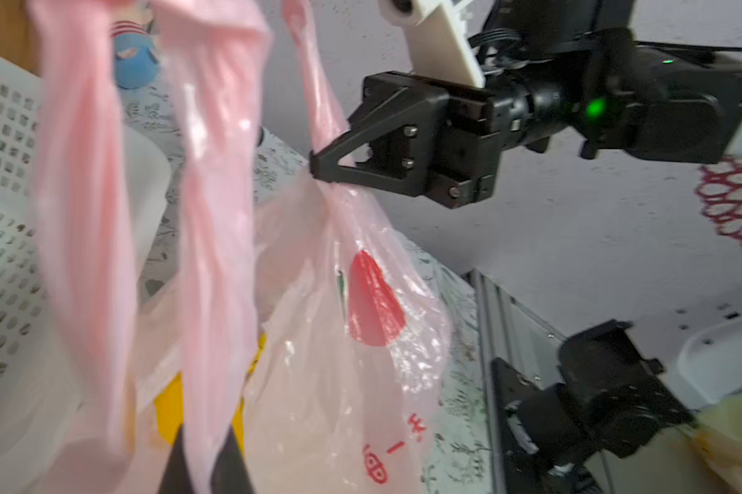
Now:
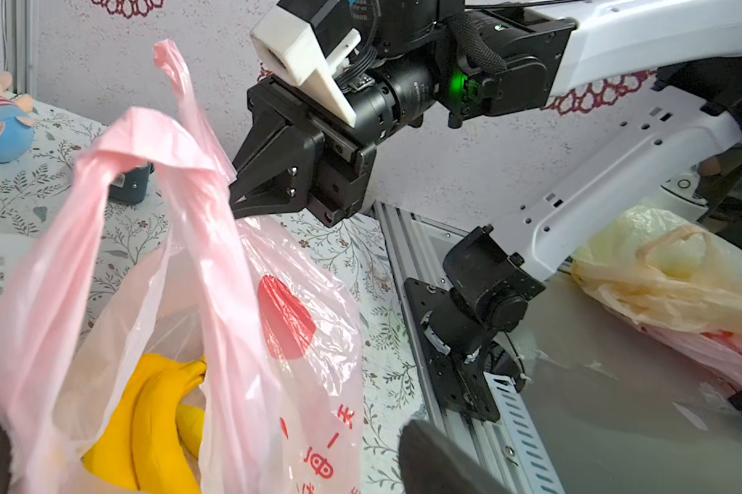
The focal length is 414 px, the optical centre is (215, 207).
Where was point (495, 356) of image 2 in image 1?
[582, 487]
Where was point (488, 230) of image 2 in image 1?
[625, 326]
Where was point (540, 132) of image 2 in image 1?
[707, 257]
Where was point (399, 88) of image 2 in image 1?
moved
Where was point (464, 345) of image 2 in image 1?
[554, 453]
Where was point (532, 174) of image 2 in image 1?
[678, 302]
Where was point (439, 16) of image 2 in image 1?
moved
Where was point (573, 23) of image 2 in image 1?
moved
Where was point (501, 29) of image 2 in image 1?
moved
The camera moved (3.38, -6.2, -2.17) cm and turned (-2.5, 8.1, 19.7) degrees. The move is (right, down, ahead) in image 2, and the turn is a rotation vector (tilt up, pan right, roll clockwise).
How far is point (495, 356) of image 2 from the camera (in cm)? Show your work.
Same point in image 1: (582, 487)
Lens distortion: small, but non-square pixels can throw off triangulation
Depth by eye: about 51.8 cm
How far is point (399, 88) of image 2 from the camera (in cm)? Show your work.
Same point in image 1: it moved, so can't triangulate
Depth by eye: about 27.8 cm
